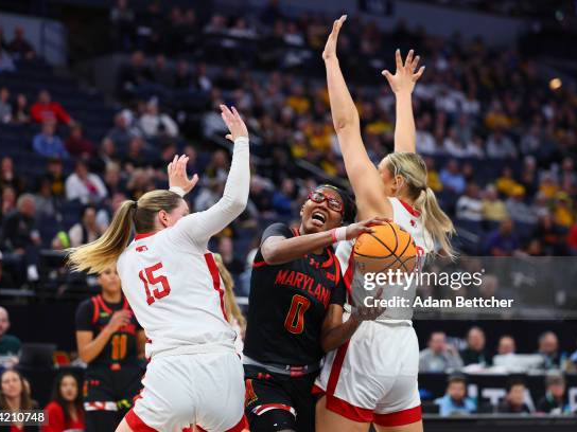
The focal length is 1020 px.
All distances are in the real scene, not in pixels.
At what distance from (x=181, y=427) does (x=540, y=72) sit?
2487 cm

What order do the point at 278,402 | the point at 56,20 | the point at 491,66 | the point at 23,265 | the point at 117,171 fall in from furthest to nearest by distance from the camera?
1. the point at 491,66
2. the point at 56,20
3. the point at 117,171
4. the point at 23,265
5. the point at 278,402

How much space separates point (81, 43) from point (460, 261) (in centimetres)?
1692

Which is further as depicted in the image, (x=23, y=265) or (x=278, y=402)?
(x=23, y=265)

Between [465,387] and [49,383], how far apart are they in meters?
4.01

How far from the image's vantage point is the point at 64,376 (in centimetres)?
880

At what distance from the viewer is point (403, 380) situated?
207 inches

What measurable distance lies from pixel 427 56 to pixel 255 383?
20653mm

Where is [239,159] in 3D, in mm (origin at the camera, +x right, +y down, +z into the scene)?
(-246, -283, 5099)

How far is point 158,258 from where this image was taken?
5.09 metres

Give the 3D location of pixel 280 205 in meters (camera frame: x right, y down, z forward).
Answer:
(-0.13, -0.16, 16.30)

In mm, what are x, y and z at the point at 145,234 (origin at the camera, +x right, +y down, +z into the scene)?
(-740, 96, 5308)

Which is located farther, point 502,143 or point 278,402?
point 502,143

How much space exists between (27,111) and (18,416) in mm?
9363

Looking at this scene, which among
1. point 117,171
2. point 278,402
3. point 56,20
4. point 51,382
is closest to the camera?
point 278,402

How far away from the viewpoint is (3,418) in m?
7.42

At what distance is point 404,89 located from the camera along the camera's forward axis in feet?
20.1

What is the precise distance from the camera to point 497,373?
1060cm

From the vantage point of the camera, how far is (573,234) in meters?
18.4

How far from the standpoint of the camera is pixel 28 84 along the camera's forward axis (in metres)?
17.1

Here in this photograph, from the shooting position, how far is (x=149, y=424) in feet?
16.3

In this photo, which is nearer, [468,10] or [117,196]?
[117,196]

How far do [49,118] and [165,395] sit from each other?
1184 cm
